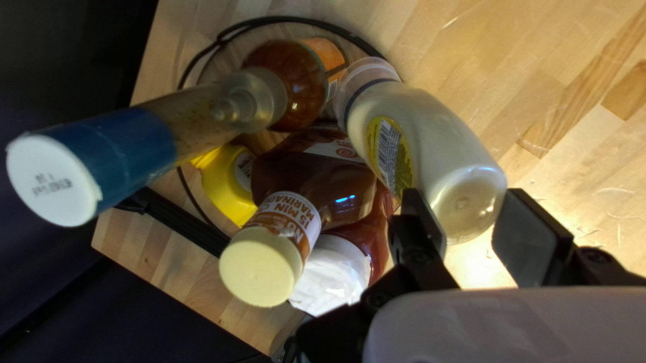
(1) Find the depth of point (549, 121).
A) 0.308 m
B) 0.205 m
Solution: A)
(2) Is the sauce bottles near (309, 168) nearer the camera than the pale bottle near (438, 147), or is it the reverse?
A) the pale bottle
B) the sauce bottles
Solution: A)
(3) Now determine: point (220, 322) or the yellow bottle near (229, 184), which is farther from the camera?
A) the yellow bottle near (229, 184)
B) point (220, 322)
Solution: B)
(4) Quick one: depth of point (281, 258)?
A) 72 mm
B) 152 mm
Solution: B)
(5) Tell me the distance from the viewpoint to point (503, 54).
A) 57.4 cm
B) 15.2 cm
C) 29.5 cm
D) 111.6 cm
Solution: C)
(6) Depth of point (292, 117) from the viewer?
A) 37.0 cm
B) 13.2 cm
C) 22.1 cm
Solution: C)
